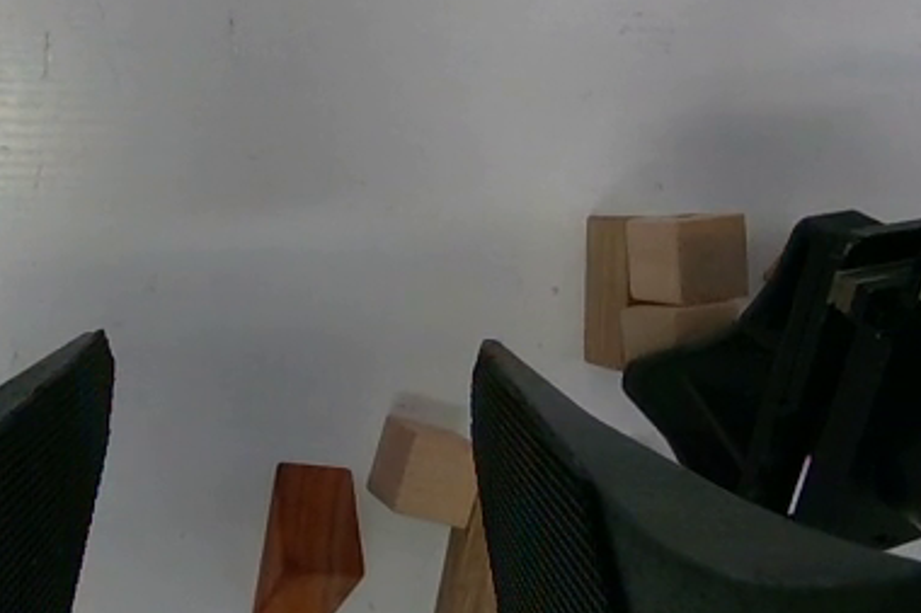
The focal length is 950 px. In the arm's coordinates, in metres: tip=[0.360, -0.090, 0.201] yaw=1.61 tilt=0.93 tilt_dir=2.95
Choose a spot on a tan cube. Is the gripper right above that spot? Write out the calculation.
Tan cube: pixel (684, 258)
Spot straight below the gripper: (149, 295)
Offset right in the picture ≈ 0.178 m
Offset up in the picture ≈ 0.016 m
Picture right, in the arm's axes = (cos(yaw), sin(yaw)) = (cos(1.61), sin(1.61)) = (-0.039, 0.999)
Picture up, in the arm's axes = (-sin(yaw), cos(yaw)) = (-0.999, -0.039)
Move = offset right · picture right + offset up · picture up = 0.178 · (-0.039, 0.999) + 0.016 · (-0.999, -0.039) = (-0.023, 0.177) m
New position = tip + move = (0.360, -0.090) + (-0.023, 0.177) = (0.337, 0.087) m
Distance to move = √((-0.023)² + 0.177²) = 0.178 m
Lined up (within 0.02 m)? 0.178 ≥ 0.02, so no
